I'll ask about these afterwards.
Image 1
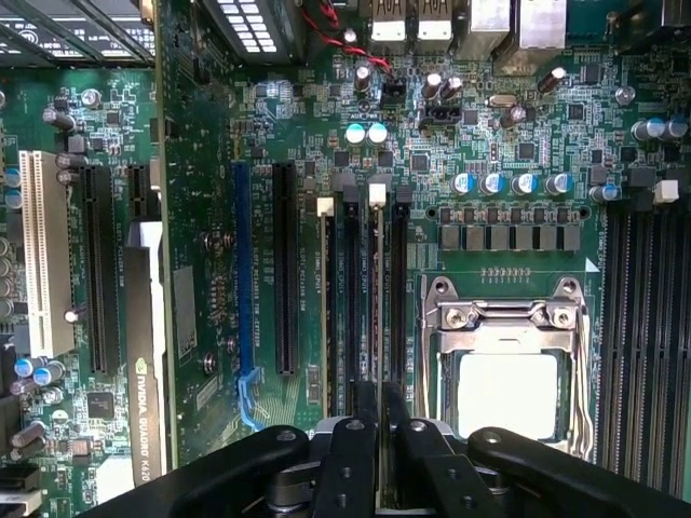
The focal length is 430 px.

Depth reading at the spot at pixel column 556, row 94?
18.0 cm.
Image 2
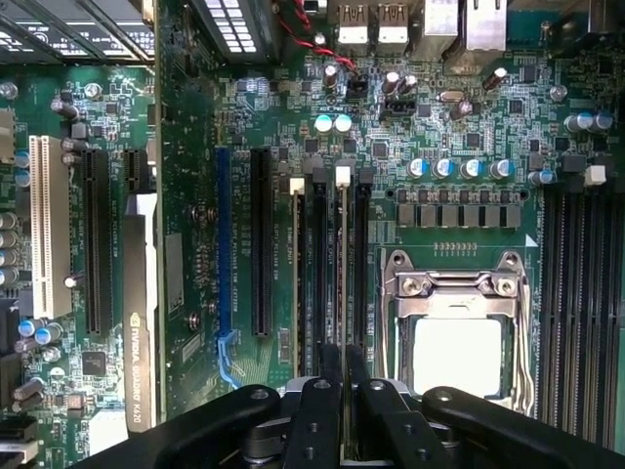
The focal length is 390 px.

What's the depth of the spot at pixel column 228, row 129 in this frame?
18.9 cm.
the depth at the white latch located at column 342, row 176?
17.1 cm.
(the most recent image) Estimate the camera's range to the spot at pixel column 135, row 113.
18.9 cm.
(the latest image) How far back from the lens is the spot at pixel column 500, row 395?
18.8 cm.
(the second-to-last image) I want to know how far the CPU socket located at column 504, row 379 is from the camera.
18.3 cm.
